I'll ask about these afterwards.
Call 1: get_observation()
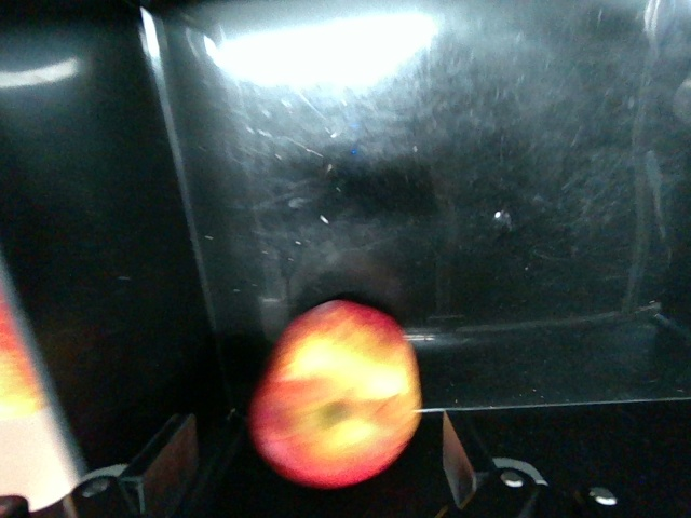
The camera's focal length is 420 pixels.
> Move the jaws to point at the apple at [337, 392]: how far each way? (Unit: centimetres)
0.5 right, then 0.7 up
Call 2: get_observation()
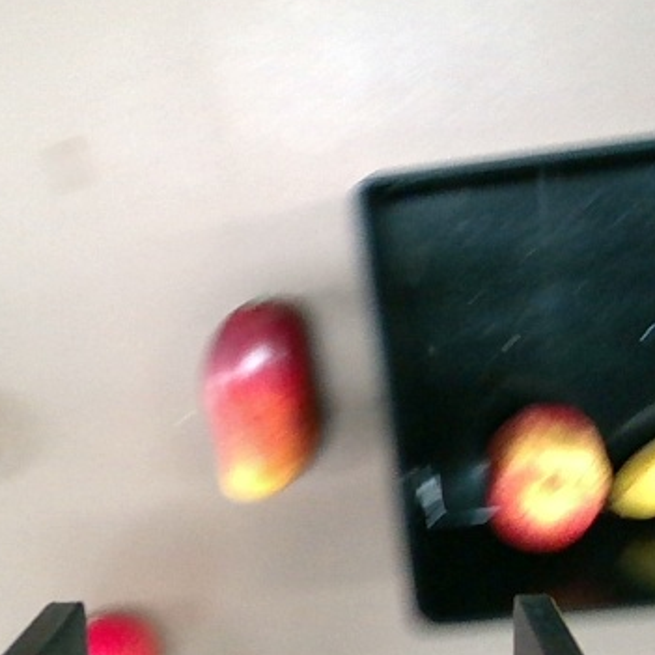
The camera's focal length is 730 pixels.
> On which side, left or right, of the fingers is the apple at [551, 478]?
right
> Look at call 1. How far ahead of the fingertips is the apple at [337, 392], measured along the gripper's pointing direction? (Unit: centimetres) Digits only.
1.2
